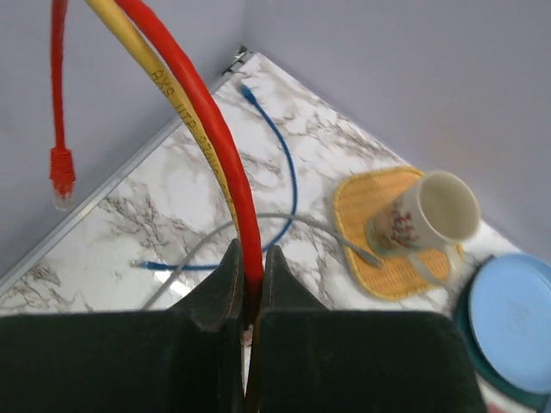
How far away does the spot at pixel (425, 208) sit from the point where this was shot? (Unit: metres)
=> 0.457 metres
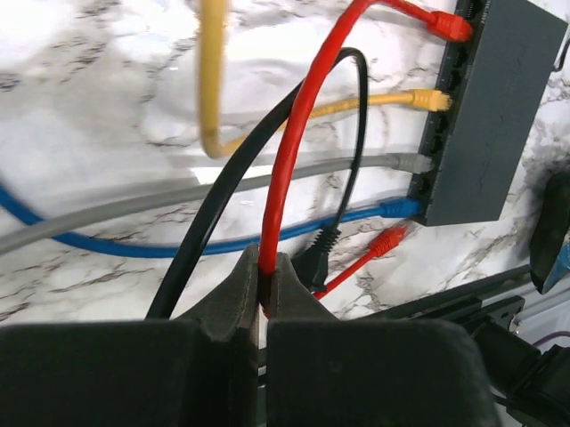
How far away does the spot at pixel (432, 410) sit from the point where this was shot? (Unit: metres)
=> 0.029 metres
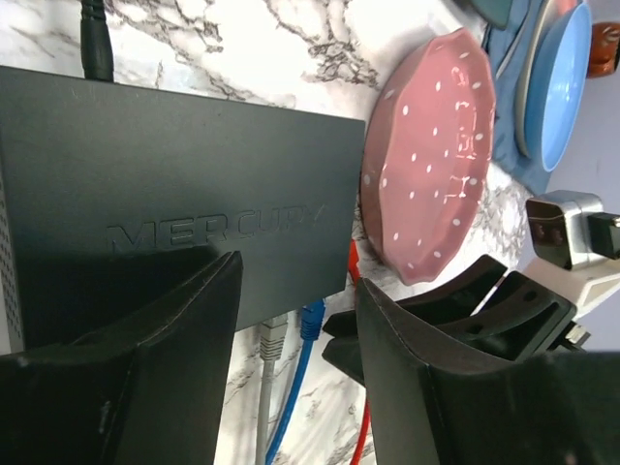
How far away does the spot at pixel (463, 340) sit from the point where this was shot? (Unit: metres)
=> 0.192 metres
